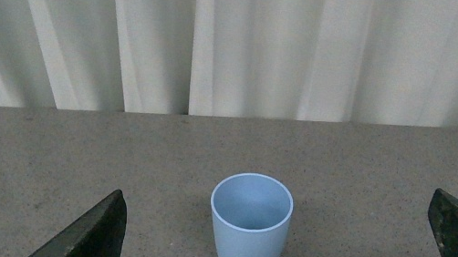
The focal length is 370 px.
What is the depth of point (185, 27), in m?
0.615
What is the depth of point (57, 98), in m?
0.684
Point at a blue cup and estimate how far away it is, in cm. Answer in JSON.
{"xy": [251, 202], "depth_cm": 39.2}
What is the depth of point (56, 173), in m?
0.529
